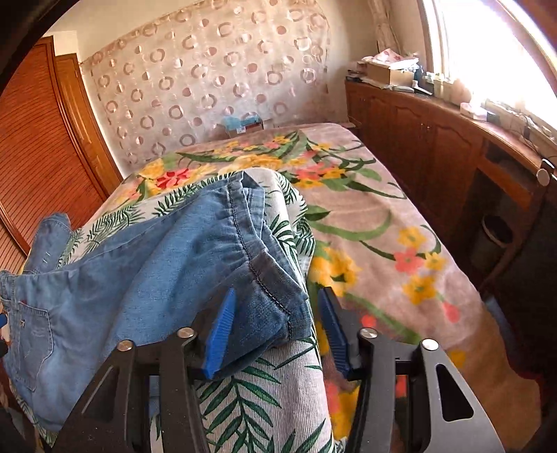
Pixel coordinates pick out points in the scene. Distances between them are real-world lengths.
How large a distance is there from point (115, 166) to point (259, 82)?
5.427ft

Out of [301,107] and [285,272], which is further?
[301,107]

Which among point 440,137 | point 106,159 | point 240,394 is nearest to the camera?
point 240,394

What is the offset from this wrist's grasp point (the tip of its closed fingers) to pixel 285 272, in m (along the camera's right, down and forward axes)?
(0.006, -0.019, 0.008)

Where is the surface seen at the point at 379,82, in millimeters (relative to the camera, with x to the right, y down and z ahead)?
(751, -1148, 1151)

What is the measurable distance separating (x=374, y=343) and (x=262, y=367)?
10.0cm

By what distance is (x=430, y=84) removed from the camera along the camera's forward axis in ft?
2.987

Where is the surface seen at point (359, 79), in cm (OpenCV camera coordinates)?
(69.2, -133.5, 135.4)

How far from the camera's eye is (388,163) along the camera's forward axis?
4.619ft

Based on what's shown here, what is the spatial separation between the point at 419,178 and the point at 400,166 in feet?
0.667

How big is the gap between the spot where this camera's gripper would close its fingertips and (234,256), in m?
0.047

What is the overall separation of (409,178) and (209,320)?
4.950 feet

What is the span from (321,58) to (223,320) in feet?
6.988

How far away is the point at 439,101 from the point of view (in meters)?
0.843

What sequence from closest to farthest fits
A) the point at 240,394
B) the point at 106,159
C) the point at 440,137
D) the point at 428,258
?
the point at 240,394, the point at 428,258, the point at 440,137, the point at 106,159

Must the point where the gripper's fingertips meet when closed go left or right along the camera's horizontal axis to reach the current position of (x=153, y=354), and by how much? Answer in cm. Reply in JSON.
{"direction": "left", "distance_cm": 4.7}

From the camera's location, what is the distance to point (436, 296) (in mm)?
359

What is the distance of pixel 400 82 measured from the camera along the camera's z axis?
1032mm

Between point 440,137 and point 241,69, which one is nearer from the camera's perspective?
point 440,137

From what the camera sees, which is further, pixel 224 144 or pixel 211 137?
pixel 211 137

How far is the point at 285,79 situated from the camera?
154.8cm

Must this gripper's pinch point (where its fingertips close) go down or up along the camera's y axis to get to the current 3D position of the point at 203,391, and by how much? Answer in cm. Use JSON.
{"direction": "down", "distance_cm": 7.4}

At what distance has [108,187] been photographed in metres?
1.203

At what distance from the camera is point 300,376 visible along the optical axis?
13.3 centimetres

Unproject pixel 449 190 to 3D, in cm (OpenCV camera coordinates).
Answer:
(91.3, -28.0, 88.1)

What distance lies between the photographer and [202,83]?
151.6cm

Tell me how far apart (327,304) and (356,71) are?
6.791ft
